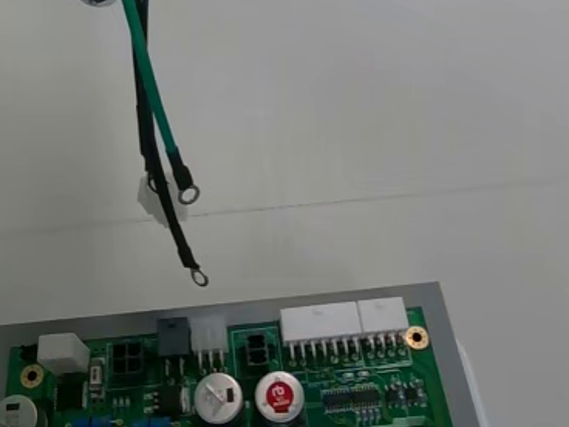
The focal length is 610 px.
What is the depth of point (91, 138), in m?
0.50
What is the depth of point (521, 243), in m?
0.42
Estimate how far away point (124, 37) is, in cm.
56.2
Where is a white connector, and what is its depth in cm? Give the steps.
Pixel: (393, 314)
Edges: (358, 318), (406, 313)
Apparent size = √((406 - 358)² + (318 - 313)²) = 48 px
True size ≈ 1.9 cm
Distance from the camera = focal length × true size / apparent size = 610 × 1.9 / 48 = 24.1 cm
